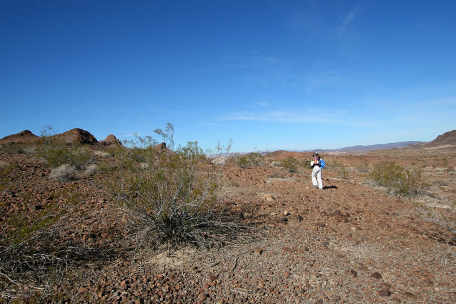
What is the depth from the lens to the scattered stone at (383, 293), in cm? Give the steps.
Opposite edges: (377, 292), (391, 292)
True span parallel to the image plane ≈ 16.5 cm
Apparent span = 391 − 377 = 14 px
Focal length ≈ 240 px
Distance = focal length × true span ÷ apparent span = 240 × 16.5 ÷ 14 = 282.9 cm
